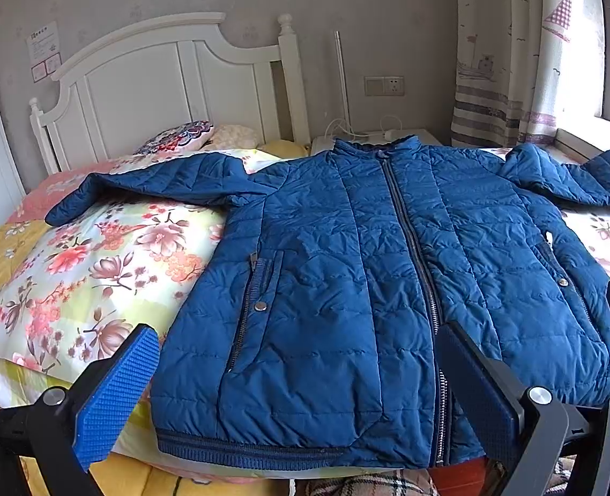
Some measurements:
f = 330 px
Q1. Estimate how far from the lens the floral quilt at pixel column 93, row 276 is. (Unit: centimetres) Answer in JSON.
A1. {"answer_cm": 38.9}

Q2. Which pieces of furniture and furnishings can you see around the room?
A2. Bed, headboard, curtain, wall socket

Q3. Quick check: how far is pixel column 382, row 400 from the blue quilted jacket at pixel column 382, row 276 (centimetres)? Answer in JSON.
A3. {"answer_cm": 15.1}

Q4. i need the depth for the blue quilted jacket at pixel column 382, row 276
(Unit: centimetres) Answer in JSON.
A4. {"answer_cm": 35.6}

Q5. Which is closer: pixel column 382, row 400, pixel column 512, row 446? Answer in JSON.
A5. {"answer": "pixel column 512, row 446"}

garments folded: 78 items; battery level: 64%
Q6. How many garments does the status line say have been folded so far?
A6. It says 78 items have been folded.

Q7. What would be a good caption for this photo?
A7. A garment laid out flat on a bed, seen from between two gripper fingers.

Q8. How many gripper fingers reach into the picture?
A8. Two gripper fingers are visible, one on each side.

